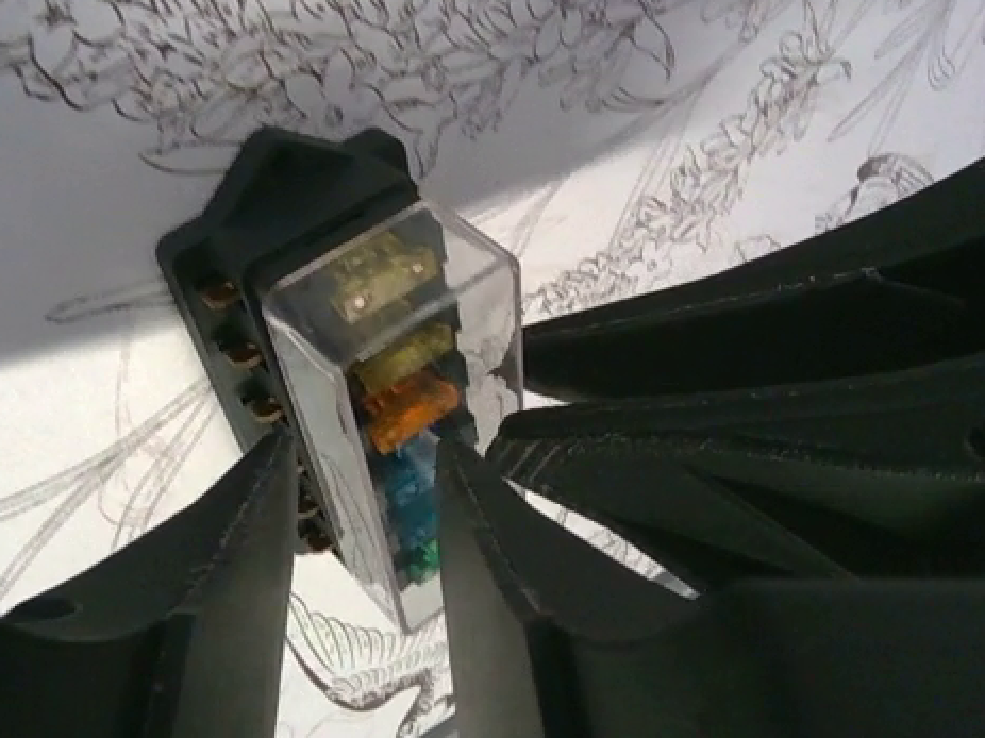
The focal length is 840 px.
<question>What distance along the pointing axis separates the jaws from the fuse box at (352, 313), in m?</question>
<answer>0.011 metres.</answer>
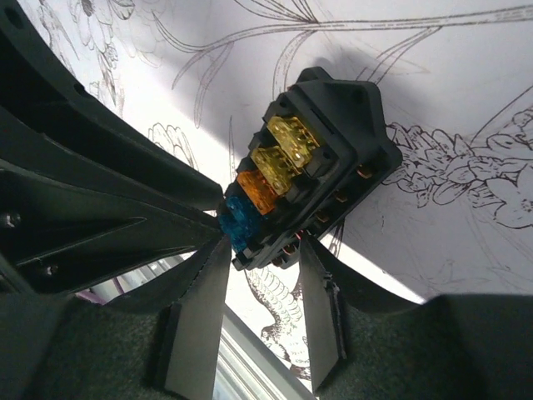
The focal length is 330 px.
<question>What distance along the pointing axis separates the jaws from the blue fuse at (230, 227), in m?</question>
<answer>0.005 metres.</answer>
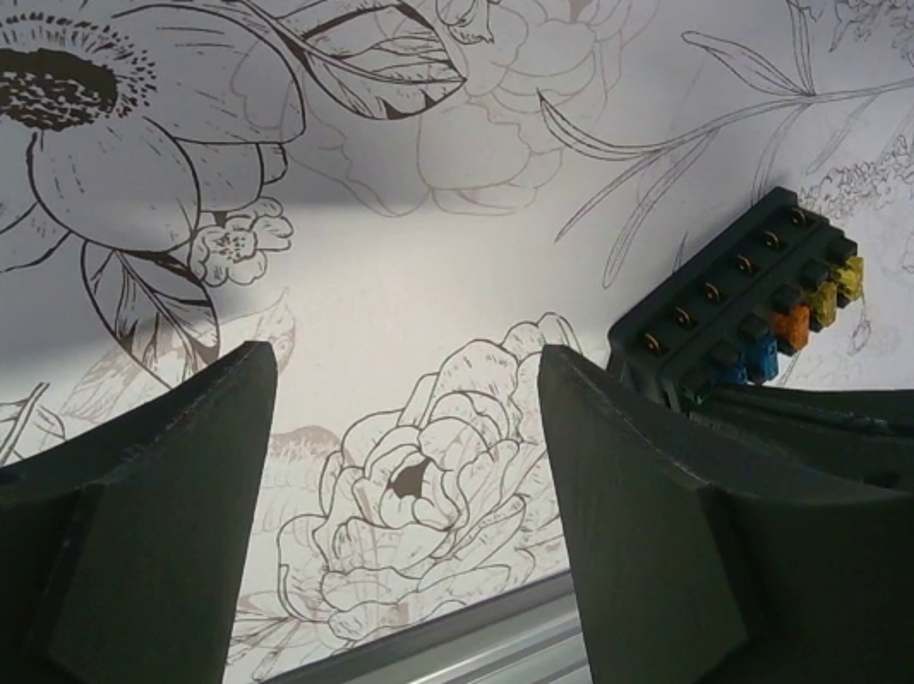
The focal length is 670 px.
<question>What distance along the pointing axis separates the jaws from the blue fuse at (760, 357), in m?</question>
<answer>0.044 metres.</answer>
